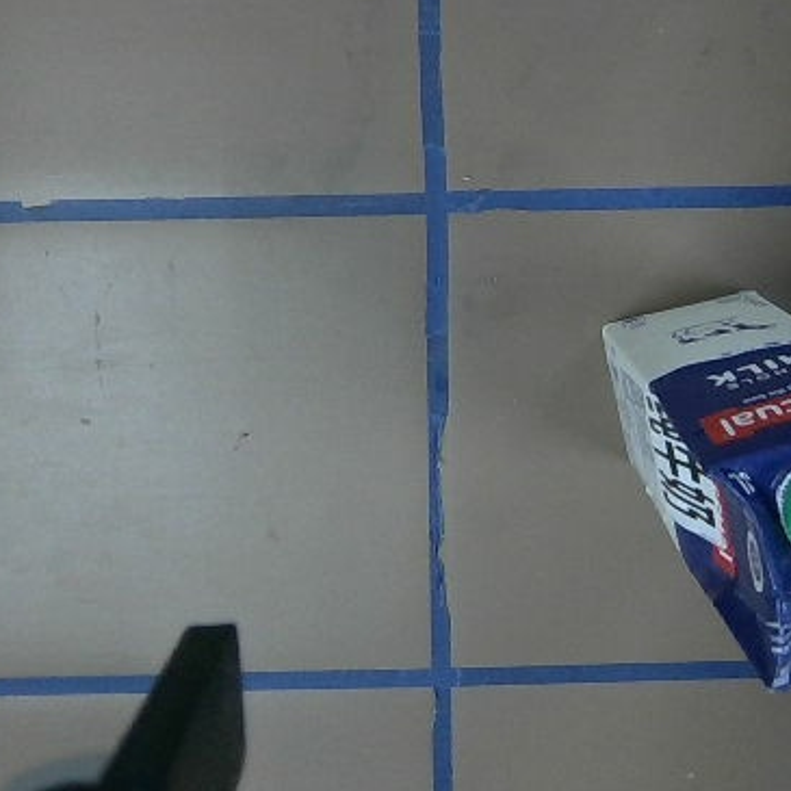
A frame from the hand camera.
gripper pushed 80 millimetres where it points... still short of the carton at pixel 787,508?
yes
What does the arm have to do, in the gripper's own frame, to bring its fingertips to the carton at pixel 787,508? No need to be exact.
right by 8 centimetres / down by 2 centimetres / forward by 13 centimetres
